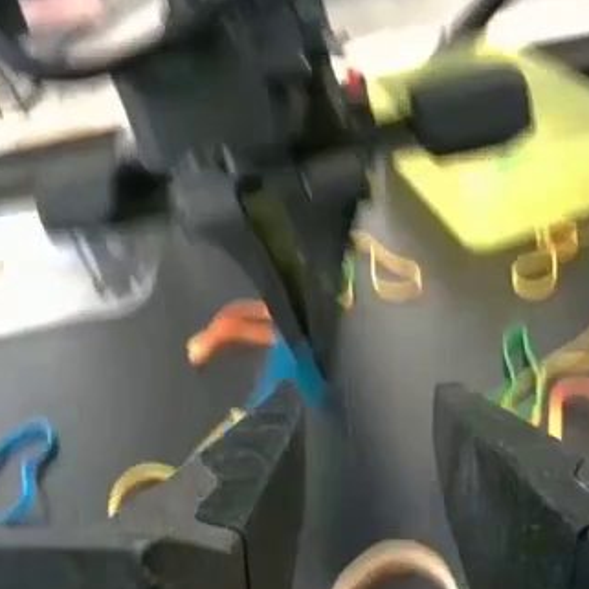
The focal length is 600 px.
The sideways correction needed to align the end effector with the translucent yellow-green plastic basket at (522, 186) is 12.0 cm right.
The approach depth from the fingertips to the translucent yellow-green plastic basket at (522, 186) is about 28.8 cm.
